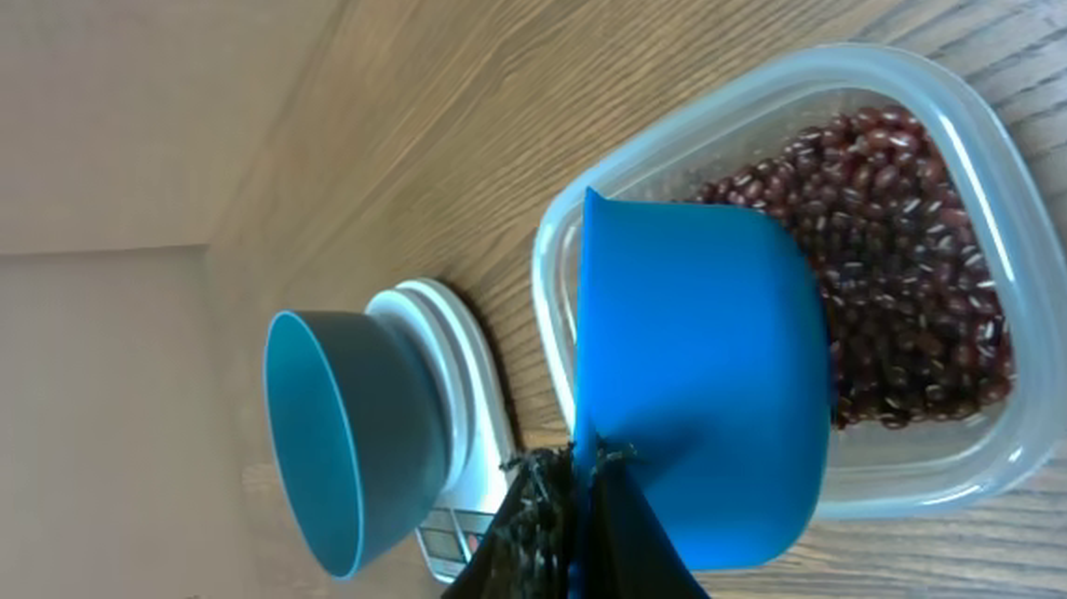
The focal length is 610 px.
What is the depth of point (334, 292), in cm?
59.8
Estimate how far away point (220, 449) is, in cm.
103.4
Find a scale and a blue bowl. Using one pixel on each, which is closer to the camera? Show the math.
Scale: at (419, 307), depth ~ 38.9 cm
Blue bowl: at (358, 425), depth ~ 31.7 cm
Comparison: 31.7 < 38.9
Closer: blue bowl
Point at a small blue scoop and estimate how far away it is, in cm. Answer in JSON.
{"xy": [704, 384], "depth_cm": 10.3}
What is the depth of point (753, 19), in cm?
23.3
